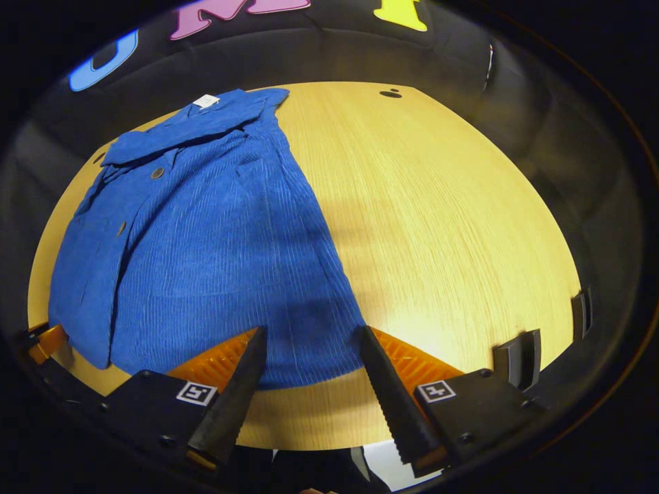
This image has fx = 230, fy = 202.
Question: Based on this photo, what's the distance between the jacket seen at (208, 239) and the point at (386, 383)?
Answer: 19.3 centimeters

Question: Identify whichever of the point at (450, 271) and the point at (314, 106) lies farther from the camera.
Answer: The point at (314, 106)

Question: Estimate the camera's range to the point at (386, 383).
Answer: 8.7 centimeters

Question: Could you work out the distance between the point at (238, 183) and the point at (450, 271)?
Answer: 23.8 centimeters

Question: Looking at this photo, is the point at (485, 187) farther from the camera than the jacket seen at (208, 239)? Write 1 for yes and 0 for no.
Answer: 1

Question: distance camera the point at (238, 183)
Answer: 21.7 centimeters

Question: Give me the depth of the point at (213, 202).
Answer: 20.7 centimeters

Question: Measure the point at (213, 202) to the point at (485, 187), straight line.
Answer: 34.9 centimeters

